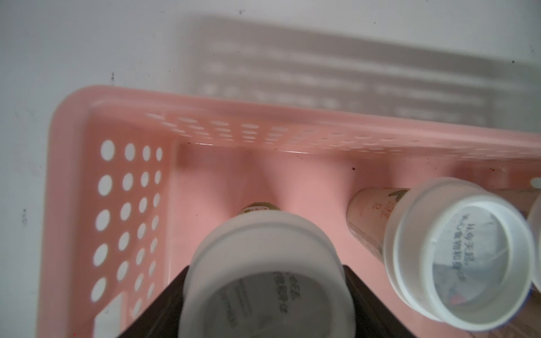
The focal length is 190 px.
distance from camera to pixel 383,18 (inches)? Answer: Maybe 6.8 inches.
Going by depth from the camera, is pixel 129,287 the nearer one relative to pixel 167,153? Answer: yes
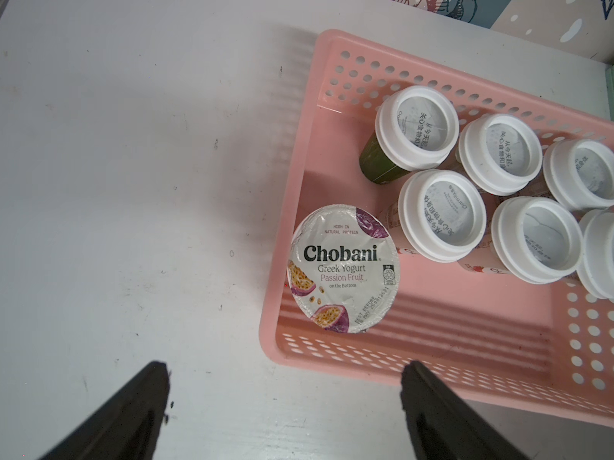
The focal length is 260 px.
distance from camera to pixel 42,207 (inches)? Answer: Maybe 8.5 inches.
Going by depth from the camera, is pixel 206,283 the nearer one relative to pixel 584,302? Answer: yes
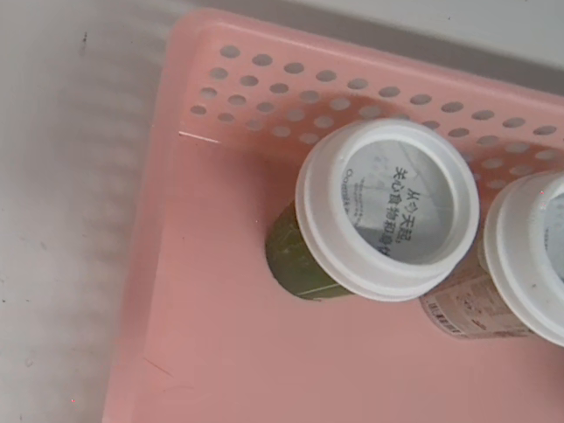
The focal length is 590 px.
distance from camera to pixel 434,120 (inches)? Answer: Maybe 12.6 inches.
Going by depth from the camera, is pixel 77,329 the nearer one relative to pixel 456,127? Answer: yes
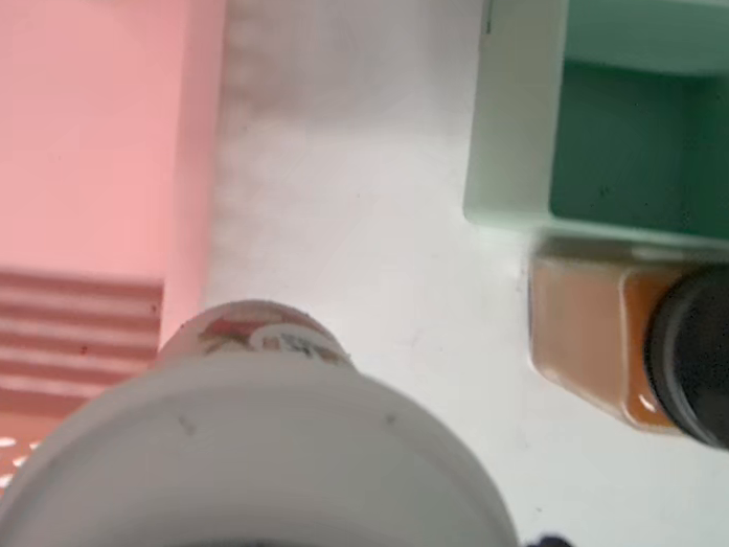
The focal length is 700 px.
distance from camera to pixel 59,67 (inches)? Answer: Maybe 10.3 inches.
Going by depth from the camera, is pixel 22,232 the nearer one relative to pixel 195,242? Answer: no
